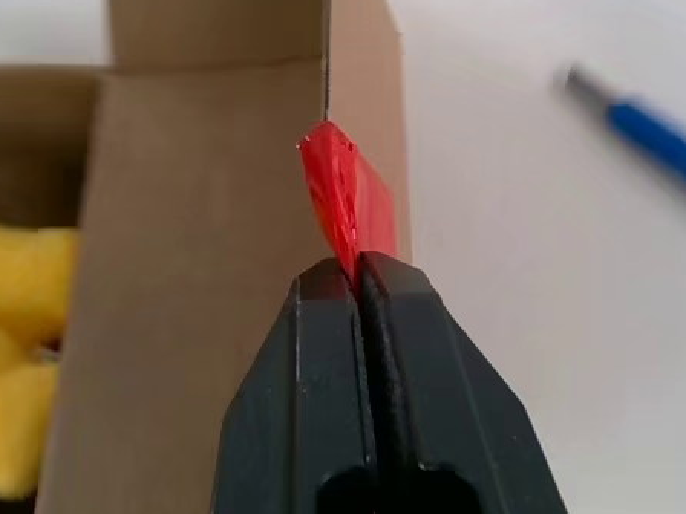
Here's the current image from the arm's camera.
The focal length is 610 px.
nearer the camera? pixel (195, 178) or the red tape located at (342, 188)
Going with the red tape located at (342, 188).
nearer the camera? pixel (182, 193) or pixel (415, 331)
Going with pixel (415, 331).
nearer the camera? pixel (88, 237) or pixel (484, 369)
Going with pixel (484, 369).
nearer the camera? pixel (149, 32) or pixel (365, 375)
Going with pixel (365, 375).
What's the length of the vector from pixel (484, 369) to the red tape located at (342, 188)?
It comes to 3.7 centimetres.
